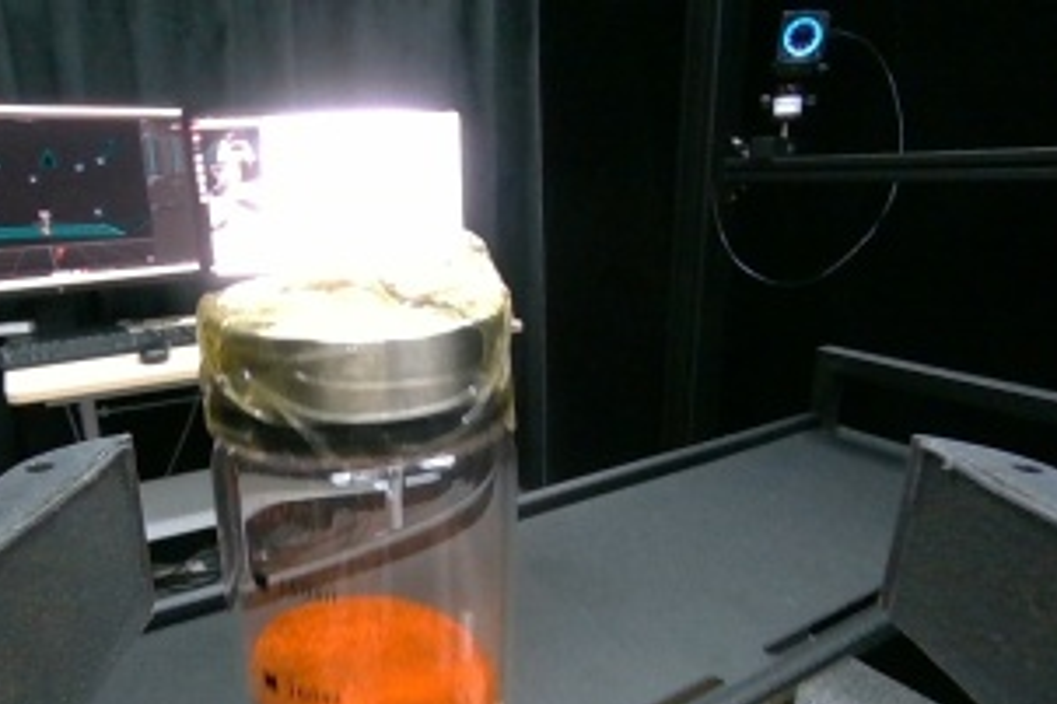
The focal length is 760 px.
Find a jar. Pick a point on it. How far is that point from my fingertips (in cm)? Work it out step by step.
Where the fingertips would meet: pixel (502, 472), depth ≈ 11.4 cm
Jar: pixel (358, 352), depth ≈ 10.9 cm
Ahead = object depth - fingertip depth = 10.9 - 11.4 = -0.5 cm
Right of the fingertips ≈ -2.1 cm
Down from the fingertips ≈ -1.7 cm
Total distance = √(ahead² + right² + down²) = √((-0.5)² + (-2.1)² + (-1.7)²) = 2.7 cm
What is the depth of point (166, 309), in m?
1.595
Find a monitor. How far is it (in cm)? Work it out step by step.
Pixel: (22, 201)
Opposite edges: (16, 105), (28, 293)
Span in the image = √((28 - 16)² + (293 - 105)²) = 188 px
Physical span ≈ 33.5 cm
Distance from the camera = focal length · physical span / span in the image = 760 · 33.5 / 188 = 135.4 cm
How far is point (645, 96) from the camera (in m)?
1.332
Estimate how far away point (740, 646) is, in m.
0.205
